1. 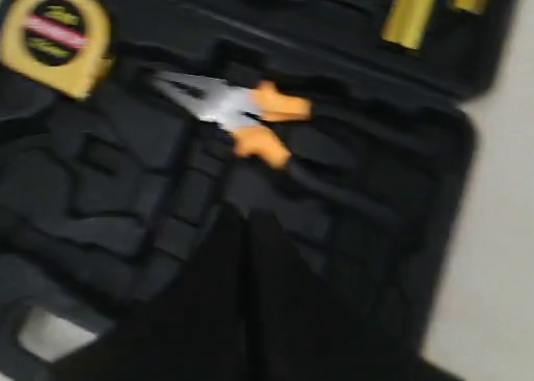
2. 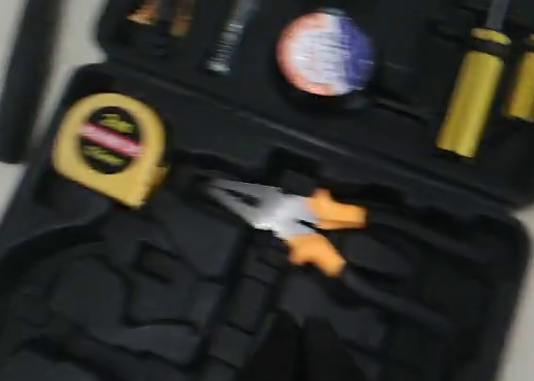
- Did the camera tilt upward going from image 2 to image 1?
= no
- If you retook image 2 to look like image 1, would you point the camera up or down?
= down
